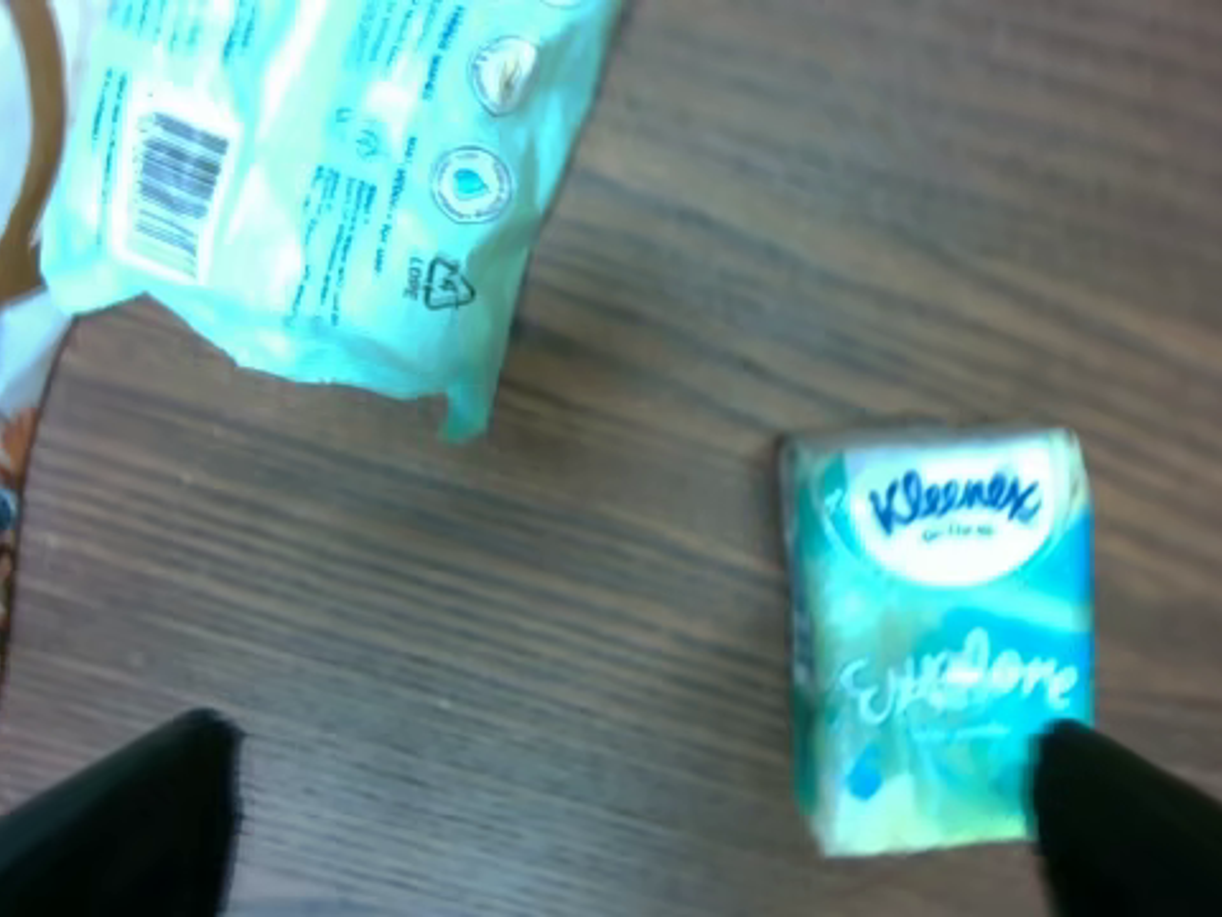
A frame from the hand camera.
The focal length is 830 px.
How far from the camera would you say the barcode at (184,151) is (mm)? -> 129mm
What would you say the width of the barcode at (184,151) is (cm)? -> 1.2cm
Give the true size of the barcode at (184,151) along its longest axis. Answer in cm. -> 2.3cm
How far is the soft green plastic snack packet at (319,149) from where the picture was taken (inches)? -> 5.1in
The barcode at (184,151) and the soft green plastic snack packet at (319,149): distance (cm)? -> 2.1cm
